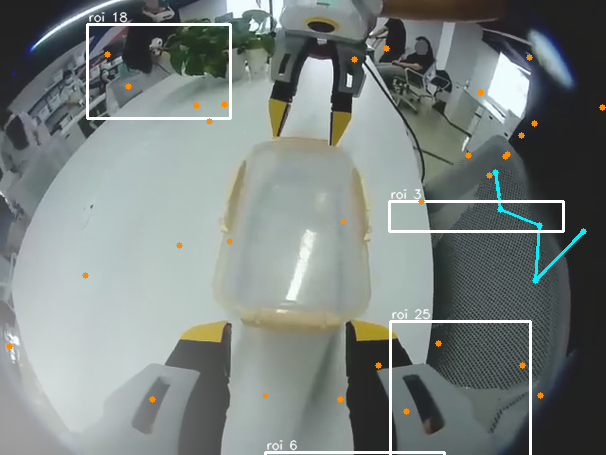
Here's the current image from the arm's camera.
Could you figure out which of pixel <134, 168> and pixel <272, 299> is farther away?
pixel <134, 168>

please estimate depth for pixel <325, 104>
40.9 cm

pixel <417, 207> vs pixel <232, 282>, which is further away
pixel <417, 207>

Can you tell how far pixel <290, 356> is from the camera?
15.9 cm

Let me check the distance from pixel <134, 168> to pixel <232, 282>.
33.1 cm

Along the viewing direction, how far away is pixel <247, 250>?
20.2 cm

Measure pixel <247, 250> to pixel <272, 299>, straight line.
5.7 cm

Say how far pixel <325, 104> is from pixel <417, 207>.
32.4 cm

